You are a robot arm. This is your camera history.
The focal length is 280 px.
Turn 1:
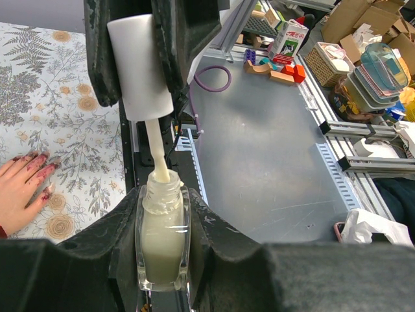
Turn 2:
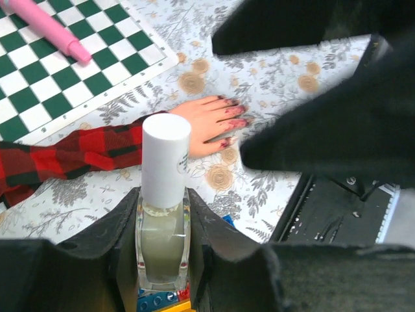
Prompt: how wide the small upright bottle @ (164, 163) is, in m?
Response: 0.020 metres

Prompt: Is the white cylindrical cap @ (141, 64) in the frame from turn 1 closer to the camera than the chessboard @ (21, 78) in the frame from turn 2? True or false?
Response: true

